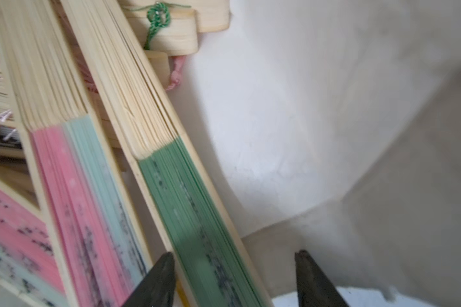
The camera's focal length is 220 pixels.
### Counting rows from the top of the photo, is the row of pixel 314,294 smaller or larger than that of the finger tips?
Larger

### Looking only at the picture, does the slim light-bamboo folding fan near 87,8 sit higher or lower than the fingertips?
Higher

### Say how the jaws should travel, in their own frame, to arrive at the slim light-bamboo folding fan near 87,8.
Left 3.3 in / up 3.7 in / forward 2.9 in

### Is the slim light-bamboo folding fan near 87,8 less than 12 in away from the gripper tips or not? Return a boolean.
True

